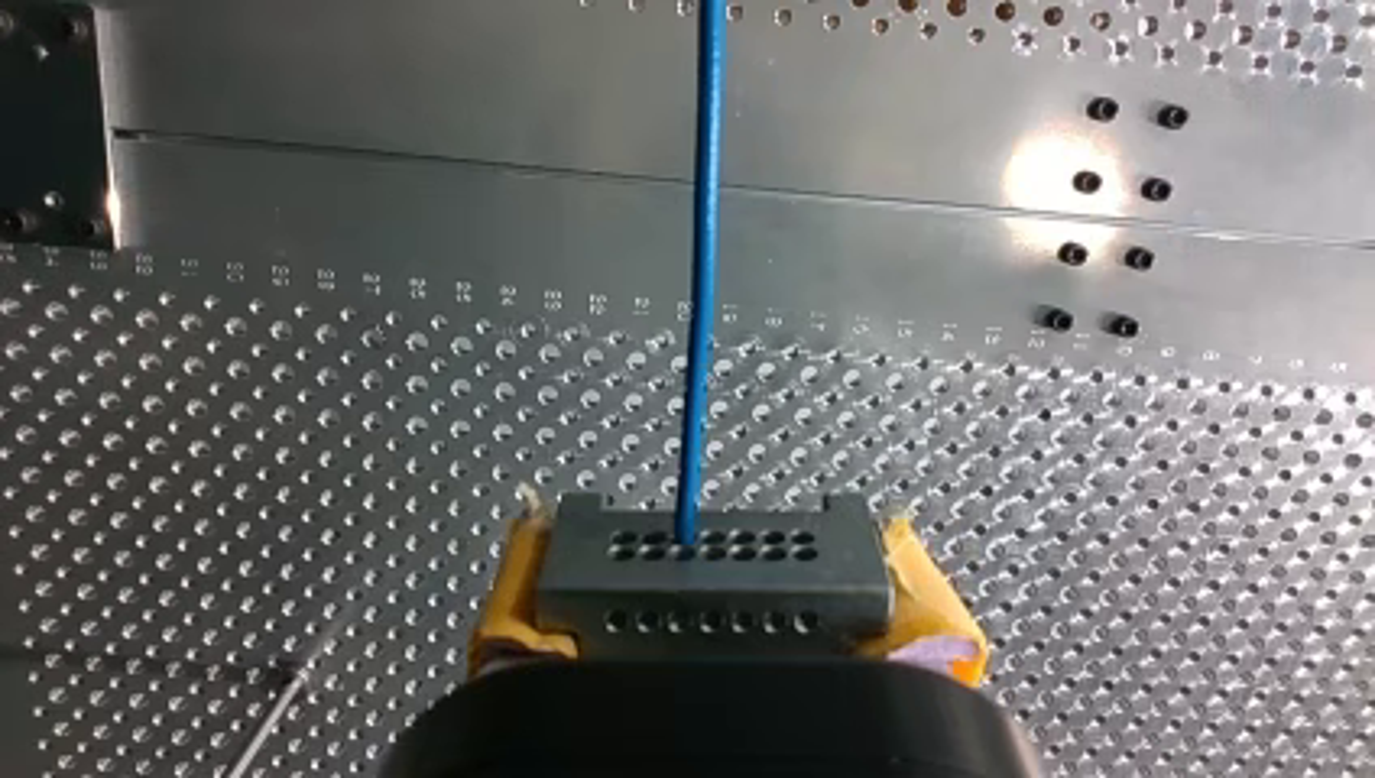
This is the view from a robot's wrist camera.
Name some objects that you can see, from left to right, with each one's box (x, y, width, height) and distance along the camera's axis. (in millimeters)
- black screw: [0, 211, 39, 26], 421 mm
- black metal plate: [0, 0, 114, 246], 412 mm
- black screw: [1086, 97, 33, 26], 406 mm
- black screw: [1158, 104, 32, 26], 408 mm

